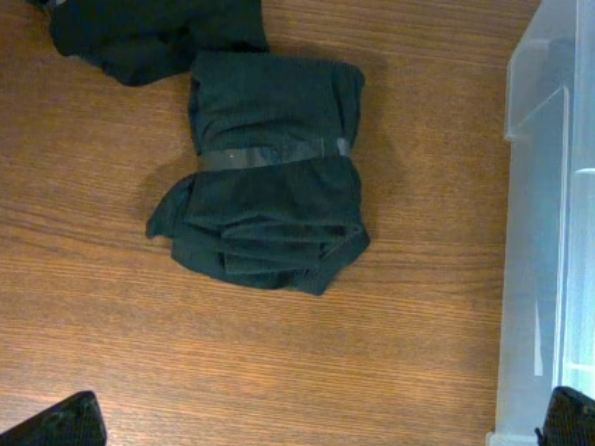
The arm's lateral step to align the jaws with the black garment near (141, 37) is twelve centimetres to the left.
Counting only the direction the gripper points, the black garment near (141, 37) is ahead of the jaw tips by twenty-five centimetres.
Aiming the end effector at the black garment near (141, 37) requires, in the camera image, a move up.
